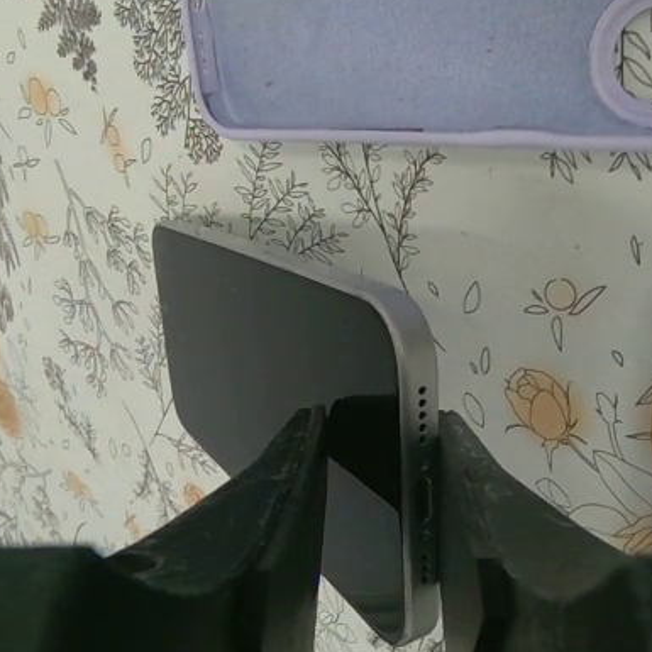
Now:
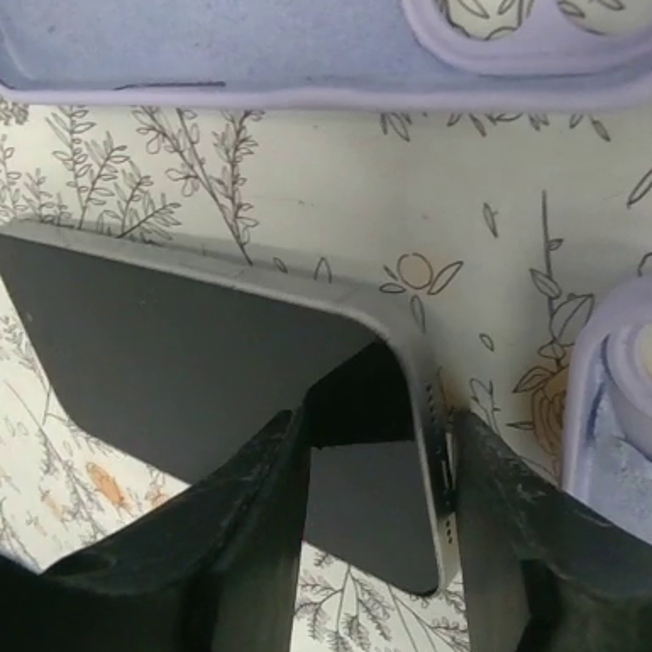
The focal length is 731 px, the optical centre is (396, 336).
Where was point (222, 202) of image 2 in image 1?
[389, 232]
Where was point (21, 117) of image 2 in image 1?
[212, 157]
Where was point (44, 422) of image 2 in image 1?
[152, 442]
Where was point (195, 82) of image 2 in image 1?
[394, 127]
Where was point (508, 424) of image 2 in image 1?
[627, 435]
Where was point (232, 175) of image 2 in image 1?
[404, 209]
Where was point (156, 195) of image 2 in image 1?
[326, 226]
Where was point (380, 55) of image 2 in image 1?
[562, 111]
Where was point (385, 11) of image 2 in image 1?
[573, 77]
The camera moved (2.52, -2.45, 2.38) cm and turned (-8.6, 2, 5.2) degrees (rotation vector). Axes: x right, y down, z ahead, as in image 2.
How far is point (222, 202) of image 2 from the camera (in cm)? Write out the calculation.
In image 1: (389, 232)
Lens distortion: small
Without the rotation = (389, 232) rotated by (8.6, -2, -5.2) degrees = (348, 119)
Parallax in x = 348 - 222 = 126 px
Pixels from centre = 348 - 396 = -48 px
Depth = (focal length * move right - pixels from centre * move ahead) / parallax = (731 * 2.52 - (-48) * 2.38) / 126 = (1842.12 - (-114.24)) / 126 = 1956.36 / 126 = 15.5 cm
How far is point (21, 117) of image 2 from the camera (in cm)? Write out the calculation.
In image 1: (212, 157)
Lens distortion: small
Without the rotation = (212, 157) rotated by (8.6, -2, -5.2) degrees = (153, 53)
Parallax in x = 153 - 21 = 132 px
Pixels from centre = 153 - 396 = -243 px
Depth = (focal length * move right - pixels from centre * move ahead) / parallax = (731 * 2.52 - (-243) * 2.38) / 132 = (1842.12 - (-578.34)) / 132 = 2420.46 / 132 = 18.3 cm
